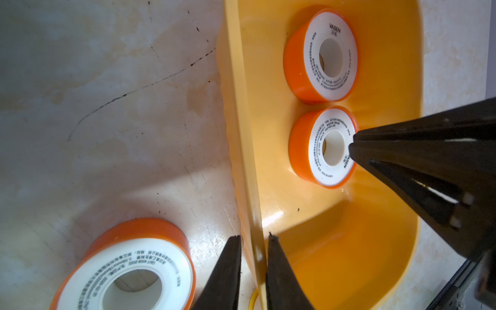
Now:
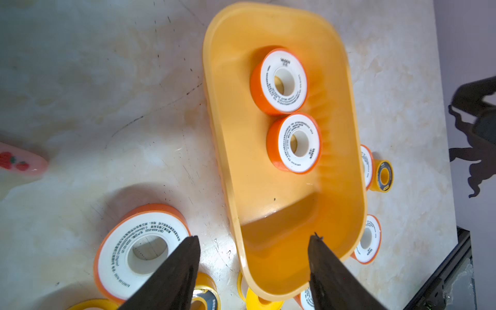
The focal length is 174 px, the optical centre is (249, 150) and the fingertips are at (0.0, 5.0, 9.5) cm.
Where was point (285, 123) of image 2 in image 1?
[320, 118]
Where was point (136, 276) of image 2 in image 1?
out of view
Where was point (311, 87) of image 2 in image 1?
[359, 69]
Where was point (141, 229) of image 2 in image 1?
[123, 261]
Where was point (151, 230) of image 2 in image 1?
[137, 262]
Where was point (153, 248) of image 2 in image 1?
[142, 276]
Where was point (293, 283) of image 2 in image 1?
out of view
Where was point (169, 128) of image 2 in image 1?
[165, 113]
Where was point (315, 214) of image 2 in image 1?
[342, 228]
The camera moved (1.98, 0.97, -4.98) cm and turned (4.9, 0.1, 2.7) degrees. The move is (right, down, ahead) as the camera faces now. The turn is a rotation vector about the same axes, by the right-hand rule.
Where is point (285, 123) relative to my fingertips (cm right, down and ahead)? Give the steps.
Match in image 1: (320, 118)
Lens distortion: small
Without the rotation = (320, 118) rotated by (-4.9, -0.1, -2.7) degrees = (318, 130)
Disparity in x = 318 - 285 = 33 px
Pixels from centre = 318 - 249 = 69 px
Depth = (focal length * move right - pixels from centre * move ahead) / disparity = (174 * 1.98 - 69 * (-4.98)) / 33 = (344.52 - (-343.62)) / 33 = 688.14 / 33 = 20.9 cm
Right of the camera: about 4.4 cm
Down from the camera: about -3.0 cm
From the fingertips = (right, down, depth) - fingertips = (4.4, -3.0, 20.9) - (0.0, 5.0, 9.5) = (4.4, -8.0, 11.4) cm
Is that point where the fingertips would close? no
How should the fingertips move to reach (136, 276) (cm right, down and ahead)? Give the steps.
Match in image 1: out of view, so can't triangulate
Estimated depth: about 14.2 cm
Right of the camera: about -9.3 cm
Down from the camera: about 9.8 cm
From the fingertips = (right, down, depth) - fingertips = (-9.3, 9.8, 14.2) - (0.0, 5.0, 9.5) = (-9.3, 4.8, 4.7) cm
Is that point where the fingertips would close? no
